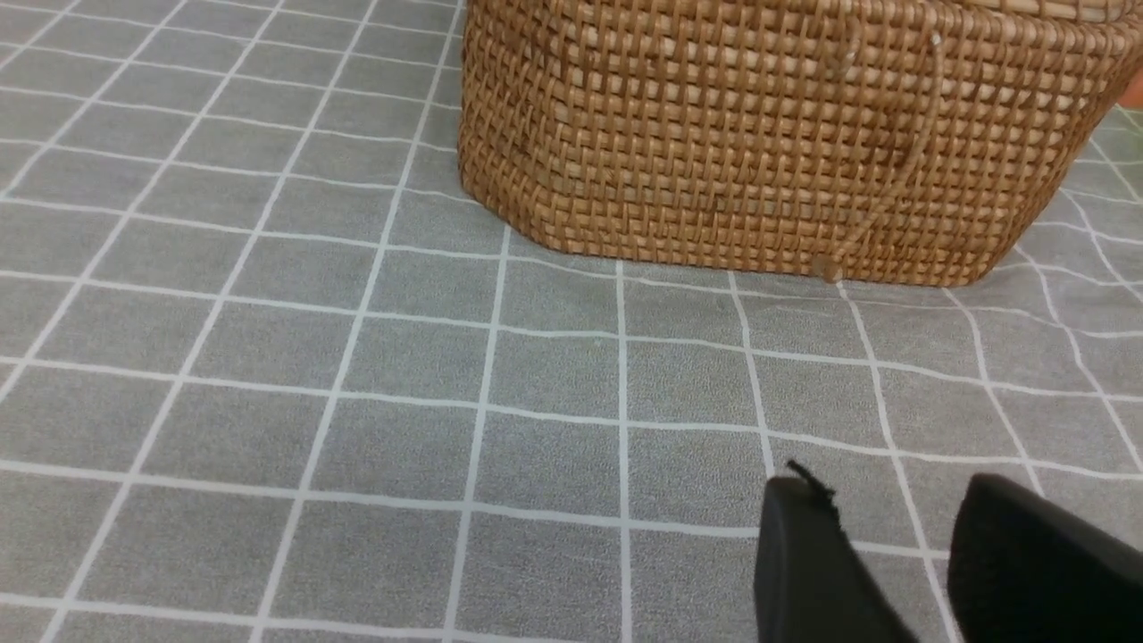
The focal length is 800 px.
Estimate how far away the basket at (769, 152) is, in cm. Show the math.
Physical size ≈ 24.9 cm
Edges: (457, 143), (1084, 143)
Size in the image = 1084 - 457 = 627 px
Depth = focal length · physical size / size in the image = 800 · 24.9 / 627 = 31.8 cm
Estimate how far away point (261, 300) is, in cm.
29.0
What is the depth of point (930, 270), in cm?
34.3
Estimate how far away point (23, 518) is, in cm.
21.7
